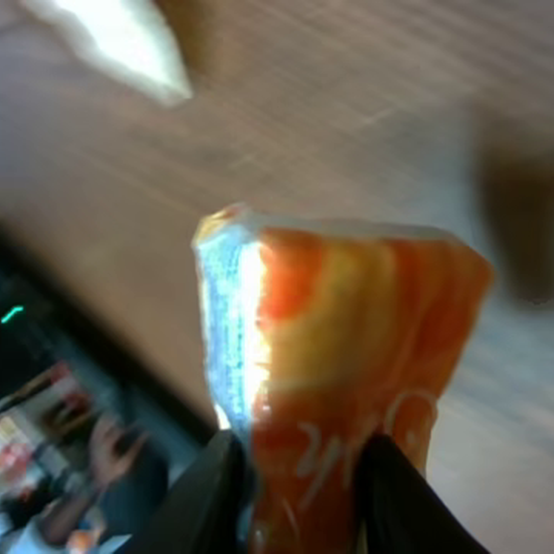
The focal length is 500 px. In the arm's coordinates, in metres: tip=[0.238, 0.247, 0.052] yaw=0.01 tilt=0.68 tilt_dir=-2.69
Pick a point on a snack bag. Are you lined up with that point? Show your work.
Snack bag: pixel (343, 299)
Spot straight below the gripper: (455, 287)
Gap right in the picture: about -0.001 m
Gap up in the picture: about 0.034 m, ignoring height (the point only appears below the landing spot because of the viewpoint)
Picture right, in the arm's axes = (cos(yaw), sin(yaw)) = (cos(0.01), sin(0.01)) = (1.000, 0.010)
Picture up, in the arm's axes = (-sin(yaw), cos(yaw)) = (-0.010, 1.000)
Move = gap right * picture right + gap up * picture up = -0.001 * (1.000, 0.010) + 0.034 * (-0.010, 1.000) = (-0.001, 0.034) m
New position = tip + move = (0.238, 0.247) + (-0.001, 0.034) = (0.237, 0.281) m
Distance to move = sqrt((-0.001)^2 + 0.034^2) = 0.034 m
Lined up (within 0.02 m)? 0.034 >= 0.02, so no
